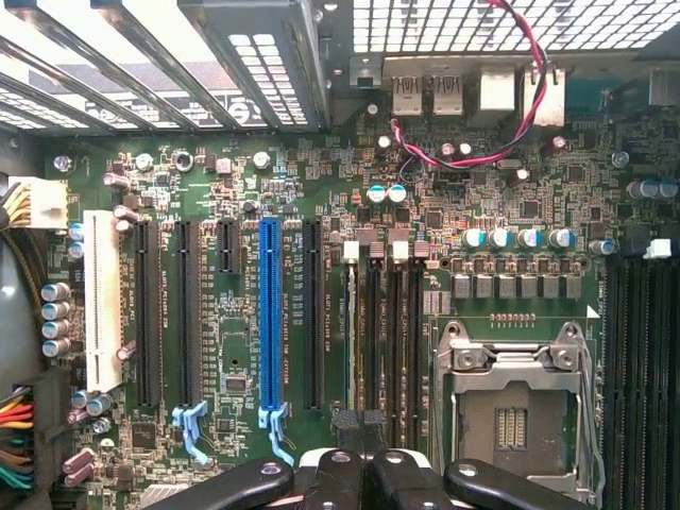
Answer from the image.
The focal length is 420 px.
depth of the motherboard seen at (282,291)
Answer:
about 206 mm
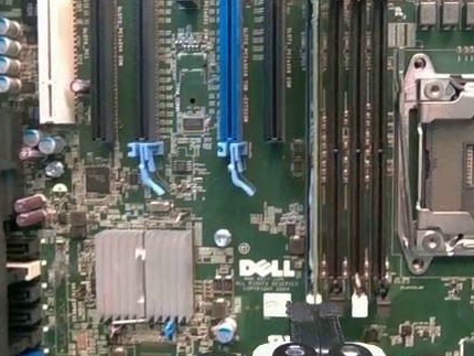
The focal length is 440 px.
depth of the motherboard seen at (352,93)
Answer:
about 206 mm
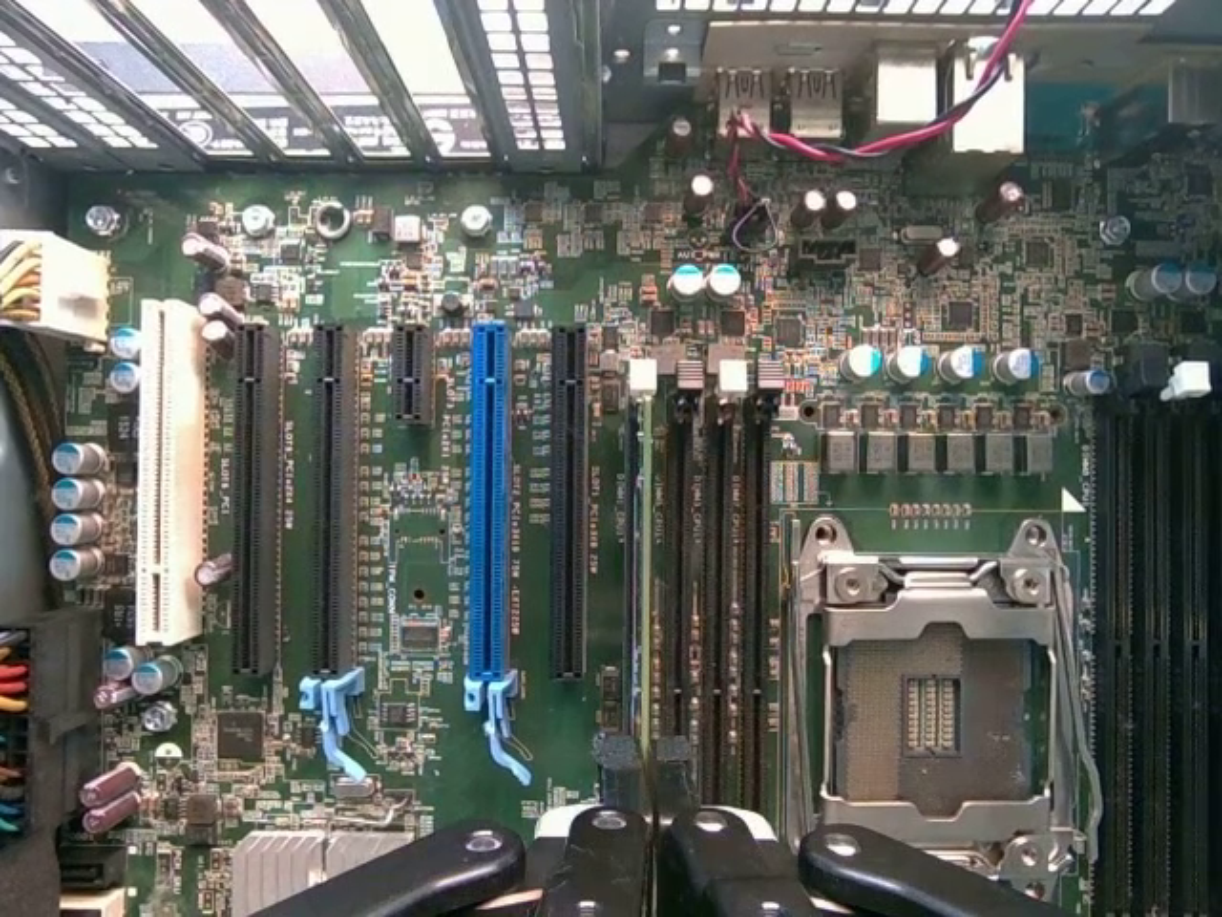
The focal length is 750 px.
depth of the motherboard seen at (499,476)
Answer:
about 194 mm
